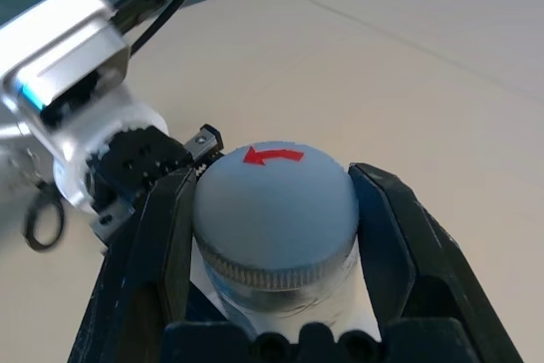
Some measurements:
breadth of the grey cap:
47 mm
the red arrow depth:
128 mm
